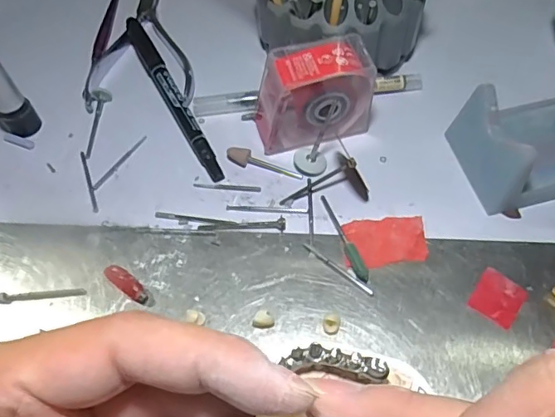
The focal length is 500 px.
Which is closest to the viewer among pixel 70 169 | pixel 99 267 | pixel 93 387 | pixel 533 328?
pixel 93 387

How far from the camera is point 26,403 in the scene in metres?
0.123

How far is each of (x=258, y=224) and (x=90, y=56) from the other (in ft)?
0.554

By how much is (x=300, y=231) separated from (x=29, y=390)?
165mm

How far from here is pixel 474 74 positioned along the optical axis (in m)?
0.327

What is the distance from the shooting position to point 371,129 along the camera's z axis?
30.3cm

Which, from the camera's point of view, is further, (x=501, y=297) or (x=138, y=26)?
(x=138, y=26)

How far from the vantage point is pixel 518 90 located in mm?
311

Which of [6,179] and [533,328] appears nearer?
[533,328]

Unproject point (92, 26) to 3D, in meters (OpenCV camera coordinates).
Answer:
(-0.126, -0.124, 0.350)

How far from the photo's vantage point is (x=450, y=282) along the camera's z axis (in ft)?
0.815

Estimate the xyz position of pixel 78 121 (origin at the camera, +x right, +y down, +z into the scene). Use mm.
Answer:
(-121, -53, 314)

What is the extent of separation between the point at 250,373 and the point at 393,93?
0.244 meters

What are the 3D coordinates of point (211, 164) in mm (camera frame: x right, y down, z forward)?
(-38, -25, 291)

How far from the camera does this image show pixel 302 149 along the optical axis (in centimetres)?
29.3

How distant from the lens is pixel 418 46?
34.0 centimetres

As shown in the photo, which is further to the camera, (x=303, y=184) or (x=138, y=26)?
(x=138, y=26)

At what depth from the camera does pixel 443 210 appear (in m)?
0.272

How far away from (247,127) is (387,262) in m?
0.119

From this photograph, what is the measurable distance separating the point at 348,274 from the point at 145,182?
127 millimetres

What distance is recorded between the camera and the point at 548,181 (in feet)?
0.880

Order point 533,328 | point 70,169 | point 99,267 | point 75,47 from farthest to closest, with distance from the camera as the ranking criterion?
point 75,47 > point 70,169 > point 99,267 > point 533,328

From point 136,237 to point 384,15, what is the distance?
0.602 feet
